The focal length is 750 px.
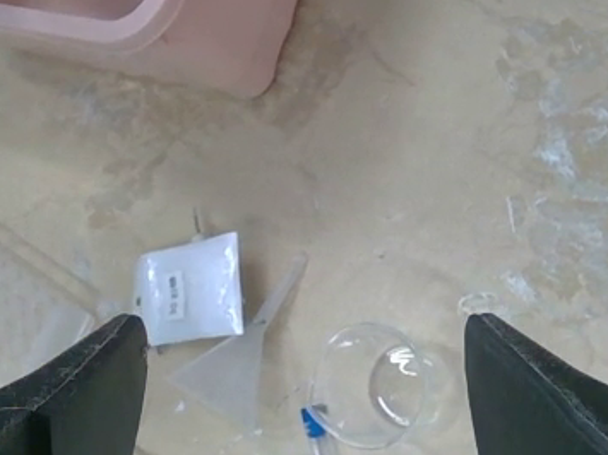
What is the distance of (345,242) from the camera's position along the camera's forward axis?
43.4 centimetres

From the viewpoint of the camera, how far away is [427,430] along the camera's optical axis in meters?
0.392

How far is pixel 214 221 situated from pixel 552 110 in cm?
21.3

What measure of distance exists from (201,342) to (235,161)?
0.383 feet

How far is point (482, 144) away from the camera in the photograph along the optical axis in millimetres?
412

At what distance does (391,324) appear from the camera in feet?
1.354

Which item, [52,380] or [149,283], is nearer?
[52,380]

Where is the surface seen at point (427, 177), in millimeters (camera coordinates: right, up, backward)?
(70, 28, -422)

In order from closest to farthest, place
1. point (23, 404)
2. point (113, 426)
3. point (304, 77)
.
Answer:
point (23, 404) → point (113, 426) → point (304, 77)

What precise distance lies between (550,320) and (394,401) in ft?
0.307

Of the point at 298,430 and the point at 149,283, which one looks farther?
the point at 149,283

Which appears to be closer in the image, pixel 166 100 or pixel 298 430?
pixel 298 430

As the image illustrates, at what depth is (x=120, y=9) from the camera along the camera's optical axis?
0.539 meters

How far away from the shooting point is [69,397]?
10.1 centimetres

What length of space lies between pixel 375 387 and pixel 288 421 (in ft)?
0.185

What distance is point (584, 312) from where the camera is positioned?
0.371 metres

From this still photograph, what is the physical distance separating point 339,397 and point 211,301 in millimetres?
93

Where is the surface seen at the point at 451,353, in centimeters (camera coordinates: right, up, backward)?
(7.9, -6.7, -39.5)

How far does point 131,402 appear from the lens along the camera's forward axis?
136 mm

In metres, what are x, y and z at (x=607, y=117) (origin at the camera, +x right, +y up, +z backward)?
(0.158, 0.057, -0.387)

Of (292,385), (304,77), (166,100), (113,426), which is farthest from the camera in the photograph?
(166,100)

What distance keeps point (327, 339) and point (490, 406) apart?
303 mm

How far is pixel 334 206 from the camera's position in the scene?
44.2 centimetres
